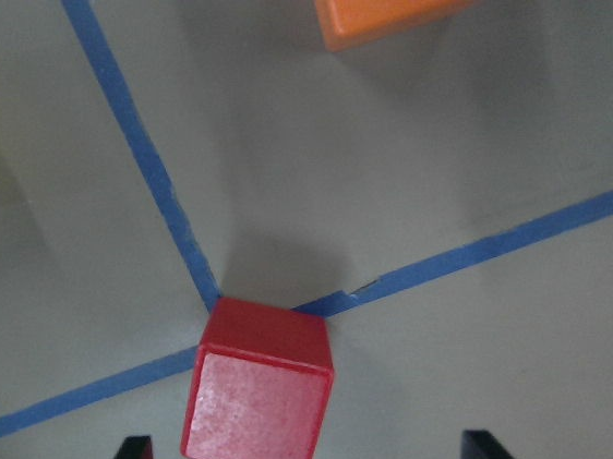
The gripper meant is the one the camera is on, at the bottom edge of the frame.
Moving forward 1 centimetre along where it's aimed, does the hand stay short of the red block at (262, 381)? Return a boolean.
True
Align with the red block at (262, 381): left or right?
Pretty sure it's left.
